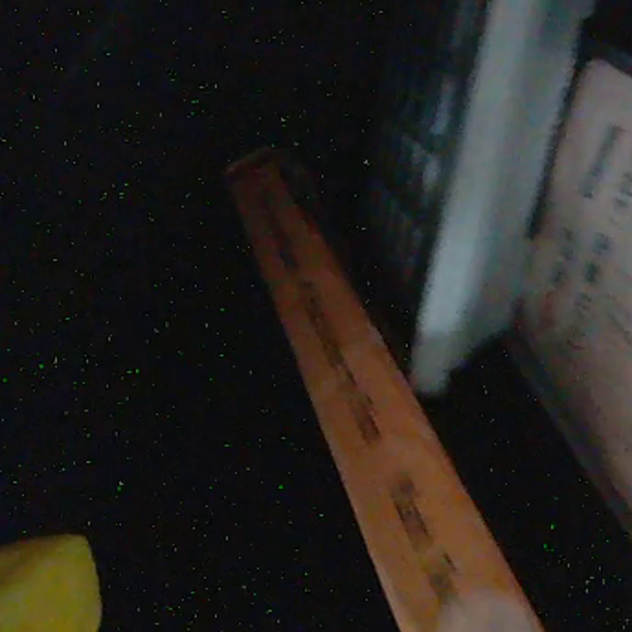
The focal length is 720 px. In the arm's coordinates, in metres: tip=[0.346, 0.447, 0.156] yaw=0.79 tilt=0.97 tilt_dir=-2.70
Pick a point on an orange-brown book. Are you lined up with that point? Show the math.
Orange-brown book: pixel (370, 484)
Going straight down, the gripper lands at: (481, 544)
Offset right in the image ≈ -0.024 m
Offset up in the image ≈ 0.002 m
Image right, in the arm's axes = (cos(yaw), sin(yaw)) = (cos(0.79), sin(0.79)) = (0.704, 0.710)
Image up, in the arm's axes = (-sin(yaw), cos(yaw)) = (-0.710, 0.704)
Move = offset right × image right + offset up × image up = -0.024 × (0.704, 0.710) + 0.002 × (-0.710, 0.704) = (-0.018, -0.016) m
Target = tip + move = (0.346, 0.447) + (-0.018, -0.016) = (0.328, 0.431) m
Distance to move = √((-0.018)² + (-0.016)²) = 0.024 m
Lined up (within 0.02 m)? 0.024 ≥ 0.02, so no
